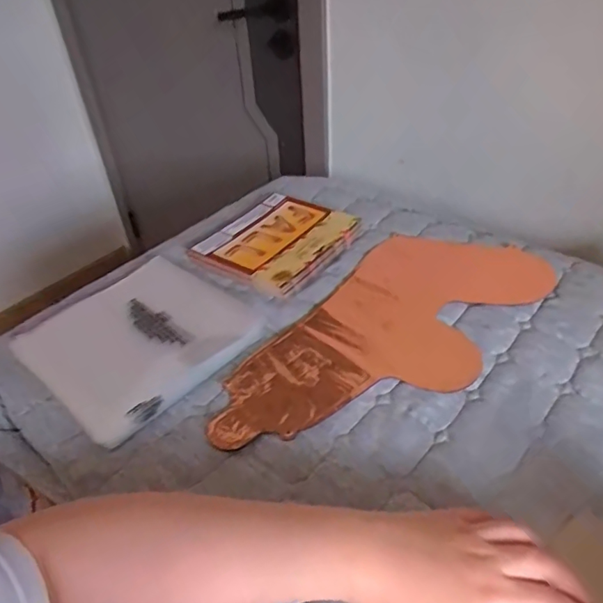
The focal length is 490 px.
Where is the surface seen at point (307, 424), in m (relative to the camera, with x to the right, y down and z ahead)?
(0.006, 0.117, 0.468)

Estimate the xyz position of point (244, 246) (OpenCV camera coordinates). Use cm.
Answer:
(-7.9, -7.5, 68.0)

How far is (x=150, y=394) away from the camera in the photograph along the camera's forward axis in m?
0.487

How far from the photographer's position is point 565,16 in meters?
0.610

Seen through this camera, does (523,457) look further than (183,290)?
No

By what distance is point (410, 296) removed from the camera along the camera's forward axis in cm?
65.8

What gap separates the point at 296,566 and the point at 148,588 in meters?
0.103

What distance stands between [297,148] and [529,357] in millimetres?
802

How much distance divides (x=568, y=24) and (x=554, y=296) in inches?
13.50

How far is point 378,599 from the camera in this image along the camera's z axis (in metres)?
0.317

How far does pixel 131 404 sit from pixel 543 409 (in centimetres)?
39.3

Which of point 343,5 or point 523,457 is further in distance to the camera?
point 343,5

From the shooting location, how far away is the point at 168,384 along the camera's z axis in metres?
0.498

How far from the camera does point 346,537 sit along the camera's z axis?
0.338m

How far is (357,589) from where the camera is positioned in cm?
32.2

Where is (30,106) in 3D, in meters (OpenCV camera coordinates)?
(-0.327, -0.235, 0.596)

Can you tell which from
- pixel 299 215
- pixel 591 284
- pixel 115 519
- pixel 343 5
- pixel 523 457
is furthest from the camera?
pixel 343 5

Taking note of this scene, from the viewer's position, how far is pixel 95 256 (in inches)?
63.11

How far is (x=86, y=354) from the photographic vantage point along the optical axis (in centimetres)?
51.6

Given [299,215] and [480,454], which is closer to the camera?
[480,454]

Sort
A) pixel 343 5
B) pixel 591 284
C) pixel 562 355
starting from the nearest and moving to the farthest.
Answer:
pixel 562 355 < pixel 591 284 < pixel 343 5

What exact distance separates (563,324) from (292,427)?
0.329 m

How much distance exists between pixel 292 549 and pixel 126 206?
1.314 m
